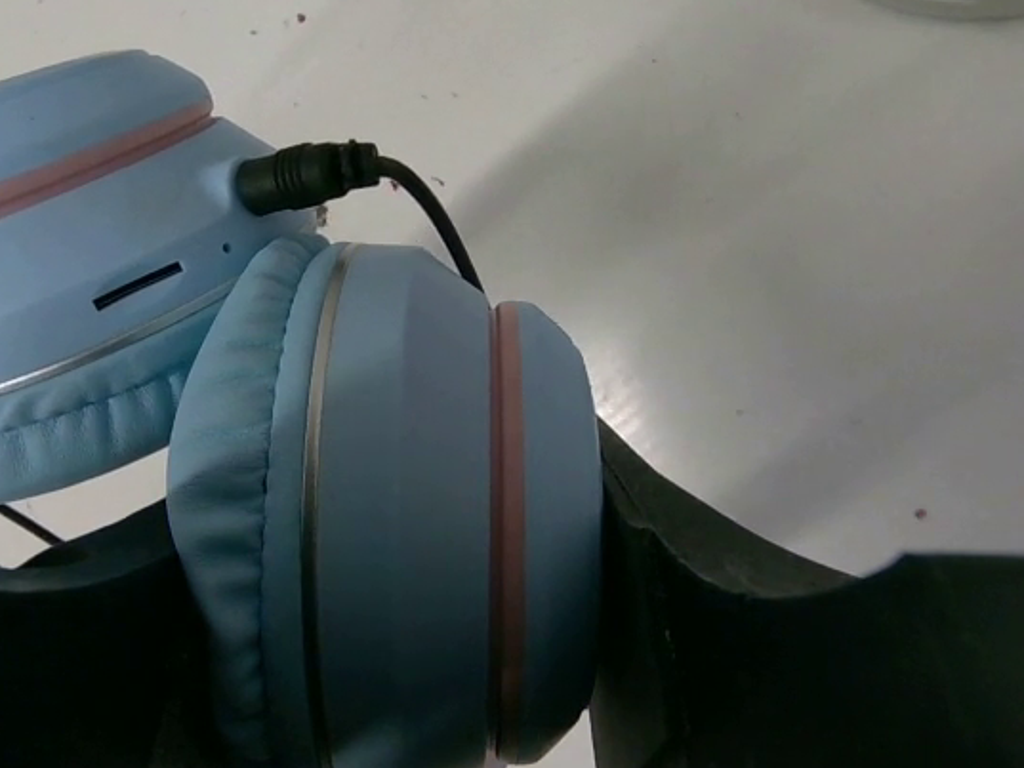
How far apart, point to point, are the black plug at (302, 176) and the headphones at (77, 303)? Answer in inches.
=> 1.5
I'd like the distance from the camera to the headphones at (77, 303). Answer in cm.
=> 10.6
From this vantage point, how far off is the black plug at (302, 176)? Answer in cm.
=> 11.5
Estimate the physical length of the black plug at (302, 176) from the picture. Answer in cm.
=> 2.3
